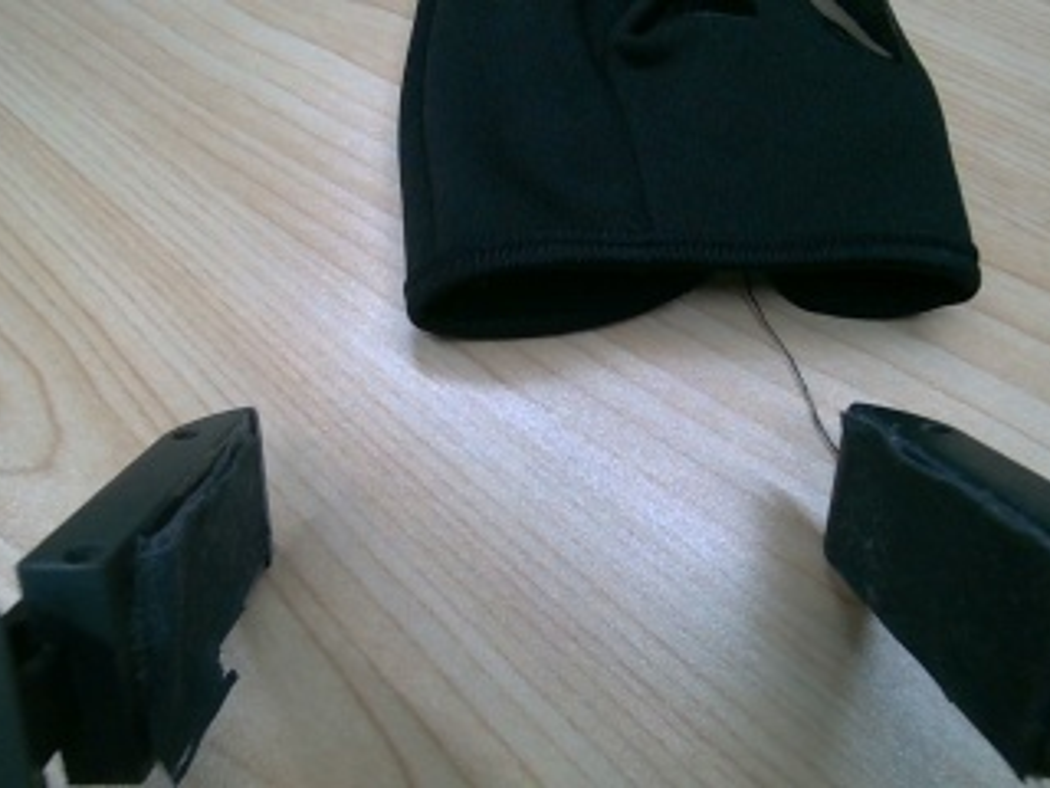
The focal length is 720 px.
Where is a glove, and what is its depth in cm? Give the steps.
Position in the image: (651, 142)
Opposite edges: (401, 169), (953, 169)
Span in pixels = 953 - 401 = 552 px
Physical span ≈ 9.2 cm
Distance = focal length · physical span / span in pixels = 720 · 9.2 / 552 = 12.0 cm
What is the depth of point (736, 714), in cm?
9.1
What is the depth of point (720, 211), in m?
0.112
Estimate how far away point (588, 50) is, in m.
0.130
